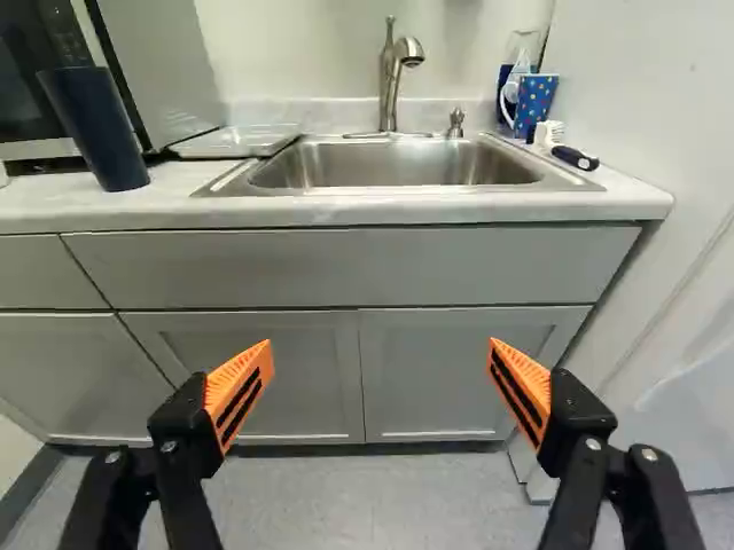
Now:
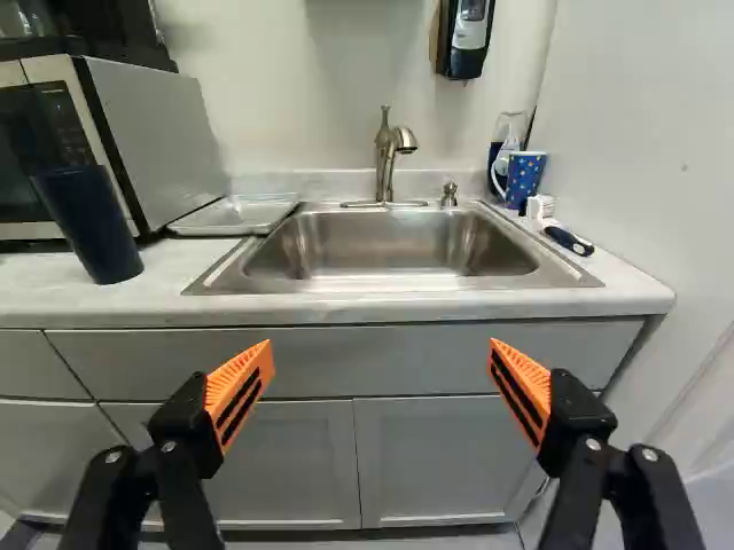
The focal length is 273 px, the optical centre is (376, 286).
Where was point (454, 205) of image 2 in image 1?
[460, 136]
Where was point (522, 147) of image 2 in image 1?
[534, 70]
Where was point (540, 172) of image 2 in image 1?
[551, 96]
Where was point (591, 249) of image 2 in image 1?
[595, 164]
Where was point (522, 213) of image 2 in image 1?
[529, 140]
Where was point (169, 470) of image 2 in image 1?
on the gripper
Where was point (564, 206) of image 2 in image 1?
[573, 133]
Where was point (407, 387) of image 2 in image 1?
[409, 297]
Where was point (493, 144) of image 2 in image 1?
[503, 67]
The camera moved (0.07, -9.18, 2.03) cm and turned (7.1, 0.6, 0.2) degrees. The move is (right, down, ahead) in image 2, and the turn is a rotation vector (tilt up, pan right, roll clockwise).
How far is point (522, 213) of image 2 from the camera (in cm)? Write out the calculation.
Match in image 1: (529, 140)
Lens distortion: small
Corrected for the turn = (529, 140) rotated by (-7.1, -0.6, -0.2) degrees = (517, 181)
Shift in y = 181 − 213 = -32 px
Pixels from centre = 181 − 286 = -105 px
Depth = (focal length × move down − pixels from centre × move ahead) / shift = (273 × (-9.18) − (-105) × 2.03) / (-32) = (-2506.14 − (-213.15)) / (-32) = -2292.99 / (-32) = 71.7 cm
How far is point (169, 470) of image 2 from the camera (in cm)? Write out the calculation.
Match in image 1: it moves with the camera, so can't triangulate
Depth ≈ 9.5 cm
